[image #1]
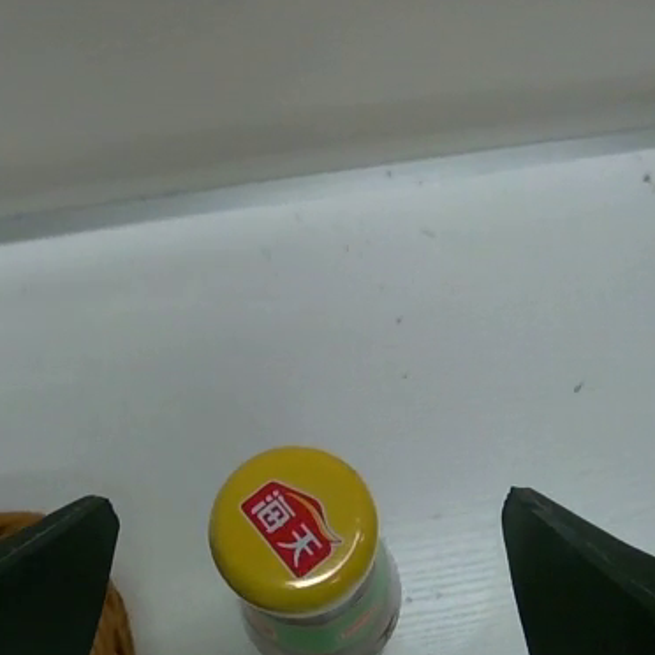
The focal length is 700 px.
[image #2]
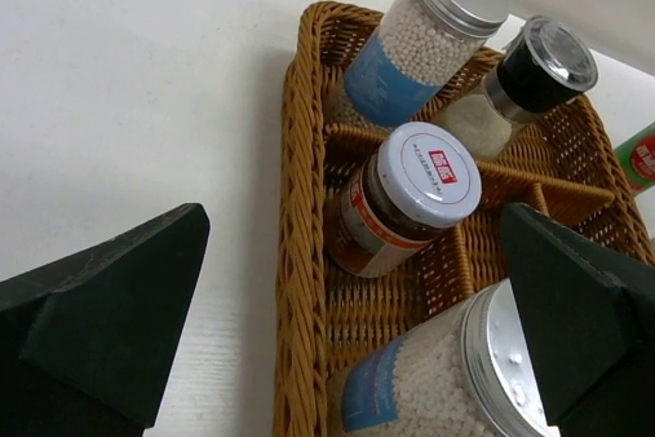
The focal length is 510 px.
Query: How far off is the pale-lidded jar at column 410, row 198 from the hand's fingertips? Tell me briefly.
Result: 11.0 cm away.
